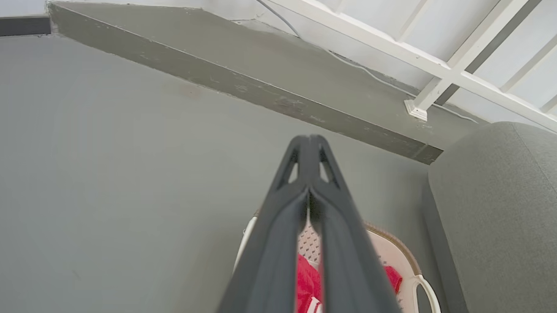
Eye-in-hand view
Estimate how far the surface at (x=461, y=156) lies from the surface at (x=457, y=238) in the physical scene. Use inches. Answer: 6.9 in
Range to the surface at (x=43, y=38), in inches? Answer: 26.3 in
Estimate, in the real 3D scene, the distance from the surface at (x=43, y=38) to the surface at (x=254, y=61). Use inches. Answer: 19.2 in
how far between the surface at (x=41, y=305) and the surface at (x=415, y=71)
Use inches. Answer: 45.2 in
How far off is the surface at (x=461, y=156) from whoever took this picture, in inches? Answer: 24.5 in
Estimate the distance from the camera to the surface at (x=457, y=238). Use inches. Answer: 22.4 in
